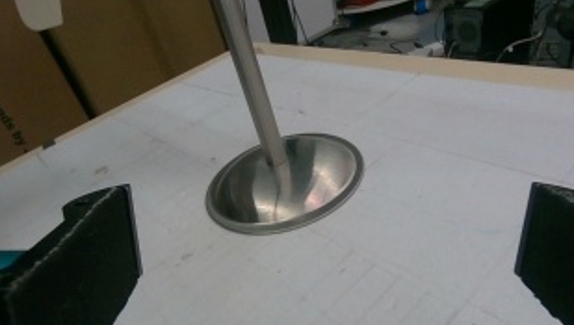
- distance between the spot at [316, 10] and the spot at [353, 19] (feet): 1.6
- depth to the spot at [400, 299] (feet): 0.8
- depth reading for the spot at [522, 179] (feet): 1.0
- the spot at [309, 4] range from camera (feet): 8.2
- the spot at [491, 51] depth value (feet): 5.1
